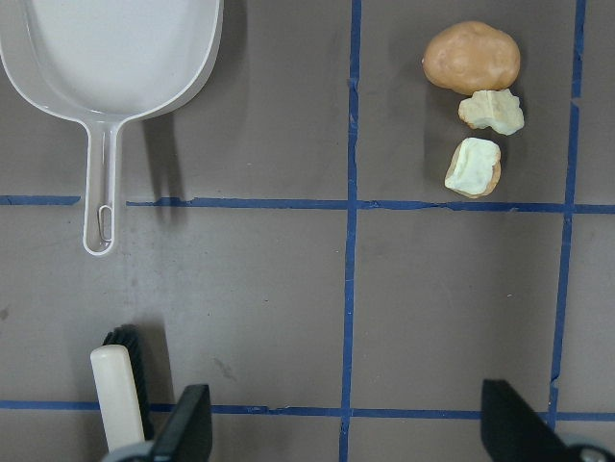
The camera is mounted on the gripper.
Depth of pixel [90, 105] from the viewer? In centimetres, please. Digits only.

48.4

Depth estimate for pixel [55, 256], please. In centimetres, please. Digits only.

50.4

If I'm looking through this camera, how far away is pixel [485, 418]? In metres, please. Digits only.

0.141

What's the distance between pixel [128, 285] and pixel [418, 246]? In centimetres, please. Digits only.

32.9

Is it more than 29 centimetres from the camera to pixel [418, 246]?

Yes

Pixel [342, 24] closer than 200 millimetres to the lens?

No

